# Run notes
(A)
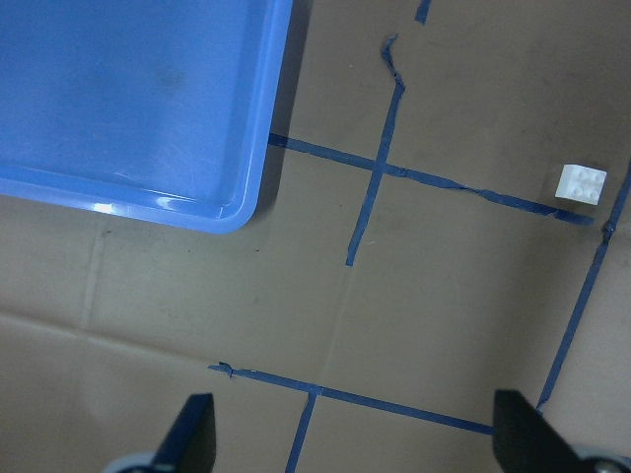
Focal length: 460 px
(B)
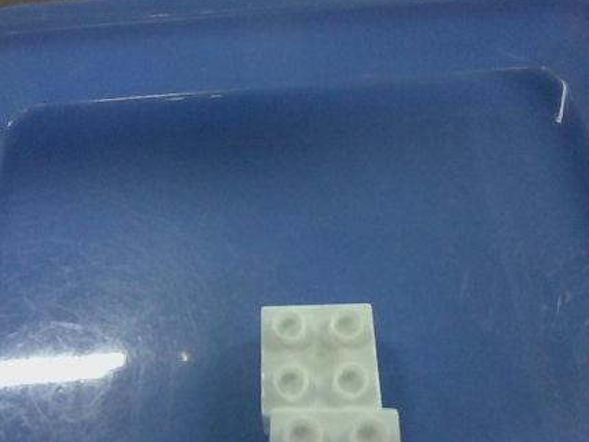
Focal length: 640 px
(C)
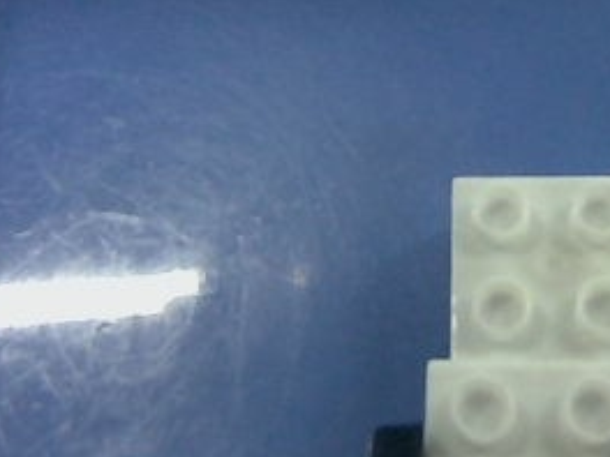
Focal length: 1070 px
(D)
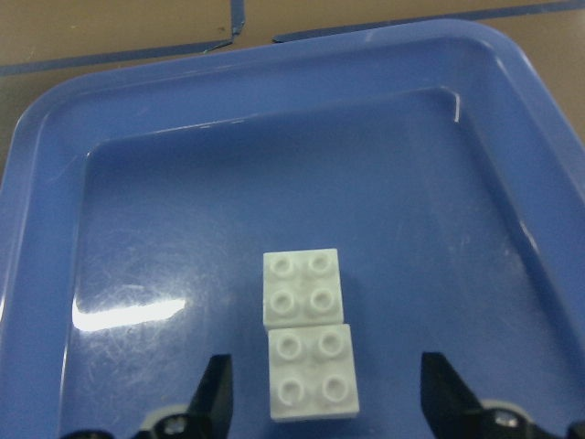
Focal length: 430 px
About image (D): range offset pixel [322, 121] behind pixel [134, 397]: 0.071 m
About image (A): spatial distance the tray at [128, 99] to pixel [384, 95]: 0.239 m
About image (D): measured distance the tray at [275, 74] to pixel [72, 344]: 0.169 m
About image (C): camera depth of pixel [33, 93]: 0.223 m
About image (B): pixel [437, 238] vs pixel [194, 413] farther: Pixel [437, 238]
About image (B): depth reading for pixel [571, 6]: 0.243 m
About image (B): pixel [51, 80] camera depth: 0.246 m
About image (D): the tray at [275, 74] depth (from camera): 0.236 m
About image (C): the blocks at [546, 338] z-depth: 0.166 m
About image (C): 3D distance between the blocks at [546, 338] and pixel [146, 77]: 0.100 m
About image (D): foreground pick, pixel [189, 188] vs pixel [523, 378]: Pixel [523, 378]
